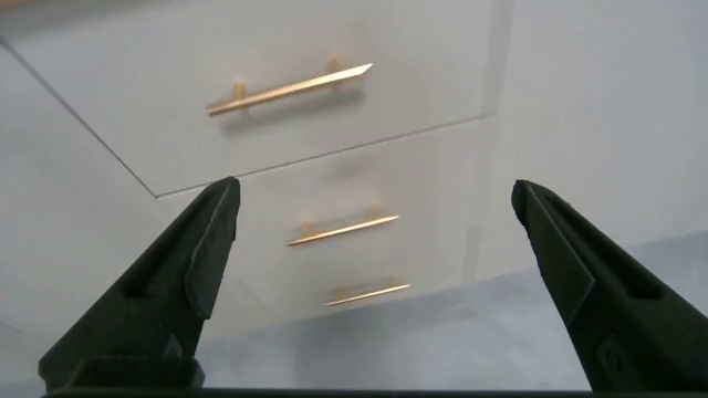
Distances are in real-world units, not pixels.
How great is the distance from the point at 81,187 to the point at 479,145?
0.48 metres

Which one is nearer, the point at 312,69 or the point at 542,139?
the point at 312,69

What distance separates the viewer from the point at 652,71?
16.57 inches

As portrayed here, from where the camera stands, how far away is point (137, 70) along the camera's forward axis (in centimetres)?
31.6

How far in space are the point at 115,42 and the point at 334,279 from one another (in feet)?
1.59

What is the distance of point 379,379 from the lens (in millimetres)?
775

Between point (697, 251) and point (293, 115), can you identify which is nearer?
point (293, 115)

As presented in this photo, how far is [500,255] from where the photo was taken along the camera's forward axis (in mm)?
710

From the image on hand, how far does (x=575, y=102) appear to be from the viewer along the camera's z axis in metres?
0.44

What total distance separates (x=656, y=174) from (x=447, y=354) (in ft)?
1.70

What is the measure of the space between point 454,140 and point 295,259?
12.13 inches

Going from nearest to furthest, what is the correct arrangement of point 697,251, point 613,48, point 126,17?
point 126,17
point 613,48
point 697,251

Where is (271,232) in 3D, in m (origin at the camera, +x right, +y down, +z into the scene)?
(-0.115, 0.050, 0.522)

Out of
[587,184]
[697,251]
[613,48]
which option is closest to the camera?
[613,48]

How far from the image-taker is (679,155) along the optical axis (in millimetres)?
562

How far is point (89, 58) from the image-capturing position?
30.1 centimetres

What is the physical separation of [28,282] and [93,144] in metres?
0.33

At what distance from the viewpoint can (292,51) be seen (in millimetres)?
331

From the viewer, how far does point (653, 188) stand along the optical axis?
24.55 inches

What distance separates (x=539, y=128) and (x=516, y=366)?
20.63 inches

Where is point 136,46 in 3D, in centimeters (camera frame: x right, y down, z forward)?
(-18.1, -12.9, 30.1)

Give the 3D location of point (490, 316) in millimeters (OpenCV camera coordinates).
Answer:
(314, 266, 803)

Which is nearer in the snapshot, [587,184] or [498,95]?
[498,95]
